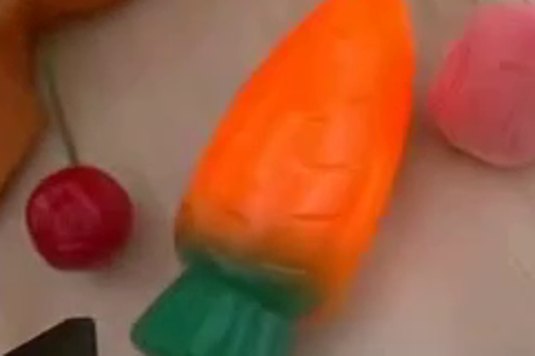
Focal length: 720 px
Is the red cherry more than 4 cm wide, edge to edge? Return a boolean.
false
